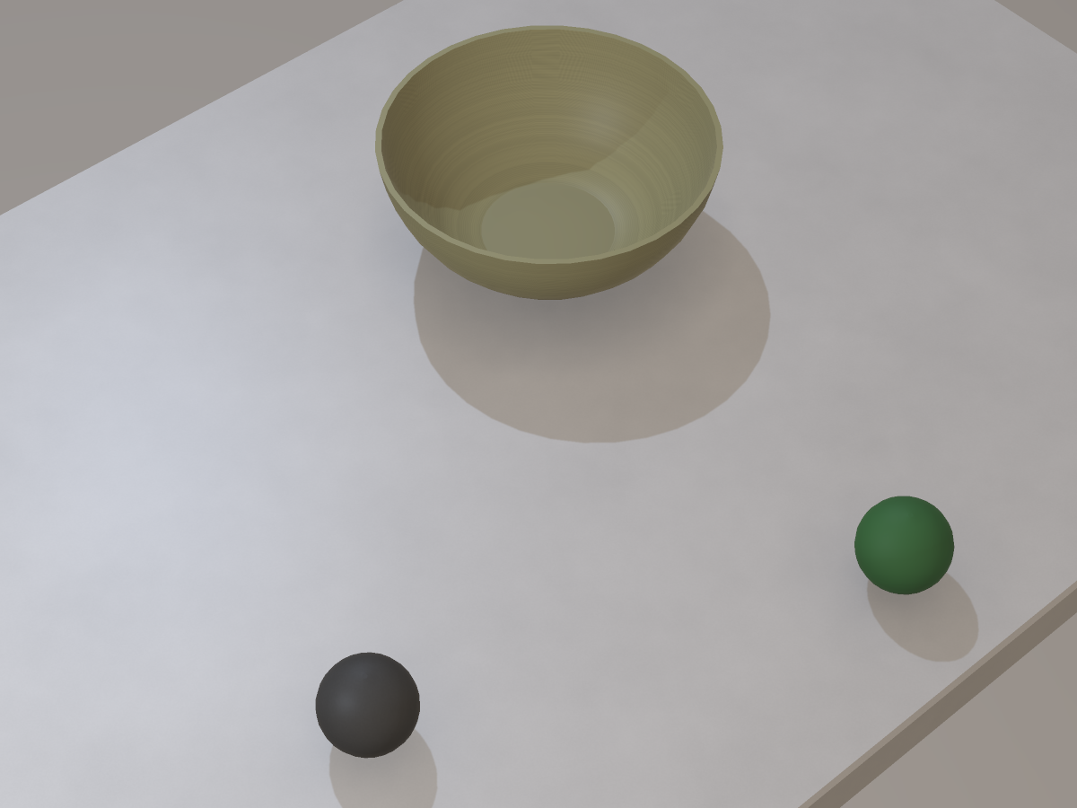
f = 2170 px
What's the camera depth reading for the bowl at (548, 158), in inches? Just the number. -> 44.1
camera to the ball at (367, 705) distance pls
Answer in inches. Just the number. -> 34.2
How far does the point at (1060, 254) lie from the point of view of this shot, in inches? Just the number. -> 42.8
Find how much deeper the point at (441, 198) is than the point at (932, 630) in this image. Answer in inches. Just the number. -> 5.9
